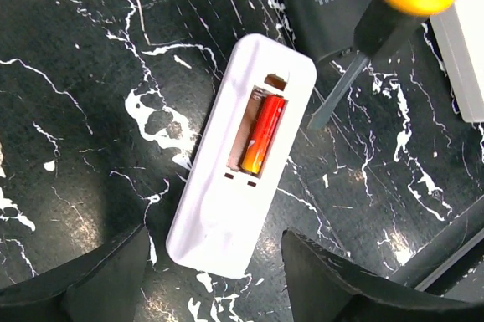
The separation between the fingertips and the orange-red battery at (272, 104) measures 78 millimeters.
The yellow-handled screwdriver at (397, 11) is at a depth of 80 millimeters.
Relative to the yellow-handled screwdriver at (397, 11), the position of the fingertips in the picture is lower.
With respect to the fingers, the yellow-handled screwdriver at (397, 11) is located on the right.
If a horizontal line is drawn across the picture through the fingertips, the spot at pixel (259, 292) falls below it.
